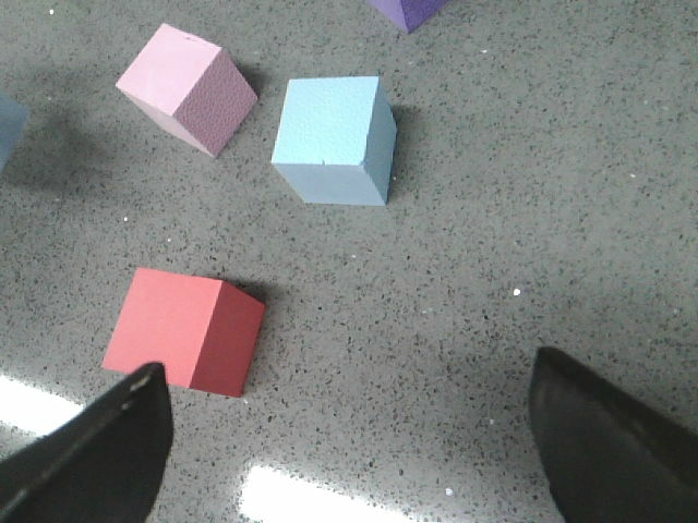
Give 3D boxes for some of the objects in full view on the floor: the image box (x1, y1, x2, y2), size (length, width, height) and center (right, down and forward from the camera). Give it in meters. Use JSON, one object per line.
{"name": "light blue cube", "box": [272, 77, 397, 206], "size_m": [0.060, 0.060, 0.064], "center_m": [-0.004, -0.073, 0.347]}
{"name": "pink cube", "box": [117, 24, 257, 157], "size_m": [0.064, 0.063, 0.061], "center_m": [-0.117, -0.123, 0.400]}

